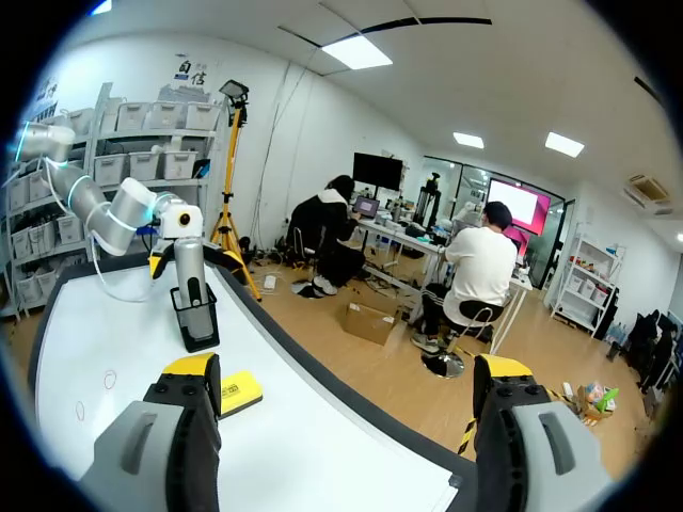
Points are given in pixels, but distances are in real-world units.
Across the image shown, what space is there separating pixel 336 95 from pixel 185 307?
362.5cm

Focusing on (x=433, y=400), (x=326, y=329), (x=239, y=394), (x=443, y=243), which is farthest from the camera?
(x=443, y=243)

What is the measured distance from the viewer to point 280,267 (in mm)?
2583

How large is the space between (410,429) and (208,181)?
81.23 inches

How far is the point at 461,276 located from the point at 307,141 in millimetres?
2671

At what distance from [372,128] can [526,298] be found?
14.231 feet

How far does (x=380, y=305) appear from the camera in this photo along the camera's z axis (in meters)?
1.85

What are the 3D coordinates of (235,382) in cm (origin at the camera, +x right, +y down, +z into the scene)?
(-16.2, 17.6, 26.4)

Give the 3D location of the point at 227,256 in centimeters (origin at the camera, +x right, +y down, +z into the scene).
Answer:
(-21.7, -0.8, 36.9)

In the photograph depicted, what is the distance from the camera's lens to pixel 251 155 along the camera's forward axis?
2.28m

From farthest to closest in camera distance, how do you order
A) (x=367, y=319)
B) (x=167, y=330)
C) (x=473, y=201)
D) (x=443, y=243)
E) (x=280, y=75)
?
(x=473, y=201) > (x=280, y=75) > (x=443, y=243) > (x=367, y=319) > (x=167, y=330)

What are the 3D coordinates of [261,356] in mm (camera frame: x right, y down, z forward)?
(-152, 172, 357)

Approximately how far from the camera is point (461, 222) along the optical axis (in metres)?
1.77

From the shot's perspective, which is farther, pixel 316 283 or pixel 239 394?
pixel 316 283

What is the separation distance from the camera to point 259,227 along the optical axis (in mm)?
2729

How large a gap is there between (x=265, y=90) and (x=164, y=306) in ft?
9.10

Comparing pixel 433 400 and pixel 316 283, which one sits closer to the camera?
pixel 433 400

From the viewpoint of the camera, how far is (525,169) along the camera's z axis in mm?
3722

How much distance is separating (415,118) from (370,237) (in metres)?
2.51

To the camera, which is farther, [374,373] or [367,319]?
[367,319]

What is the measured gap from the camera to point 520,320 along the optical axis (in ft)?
7.78

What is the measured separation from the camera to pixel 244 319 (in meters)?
0.44

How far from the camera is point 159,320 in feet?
1.13
